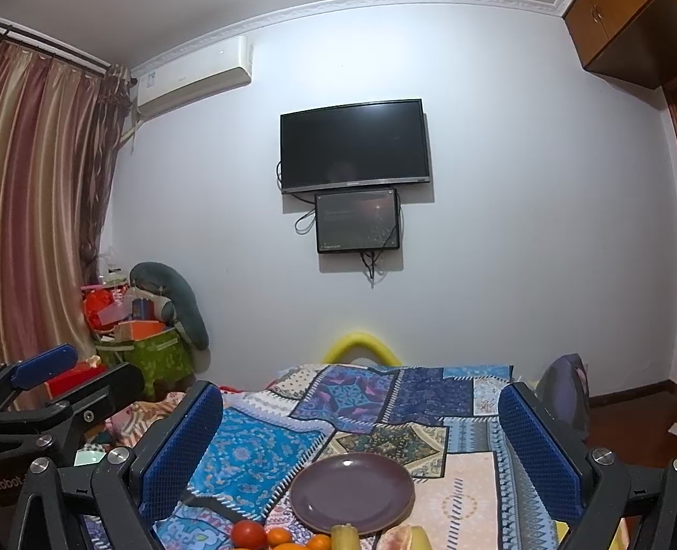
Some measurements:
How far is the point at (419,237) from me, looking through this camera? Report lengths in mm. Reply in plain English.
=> The point at (419,237) has a depth from the camera of 1526 mm.
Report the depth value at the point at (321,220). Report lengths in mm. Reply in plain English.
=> Relative to the camera, the point at (321,220) sits at a depth of 1540 mm.
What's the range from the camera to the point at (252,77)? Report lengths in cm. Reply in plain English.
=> The camera is separated from the point at (252,77) by 164.2 cm.
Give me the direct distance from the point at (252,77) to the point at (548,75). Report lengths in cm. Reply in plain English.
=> The distance of the point at (252,77) from the point at (548,75) is about 168.2 cm.
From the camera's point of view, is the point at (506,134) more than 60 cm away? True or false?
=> True
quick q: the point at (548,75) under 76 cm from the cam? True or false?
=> False
